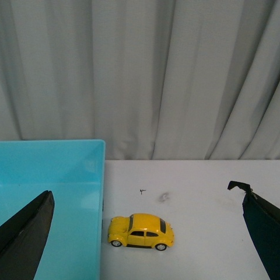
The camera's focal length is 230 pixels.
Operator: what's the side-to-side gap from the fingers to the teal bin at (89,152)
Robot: 75 millimeters to the left
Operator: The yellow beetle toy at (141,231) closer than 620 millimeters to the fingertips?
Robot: yes
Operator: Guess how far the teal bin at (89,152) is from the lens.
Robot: 456 millimeters
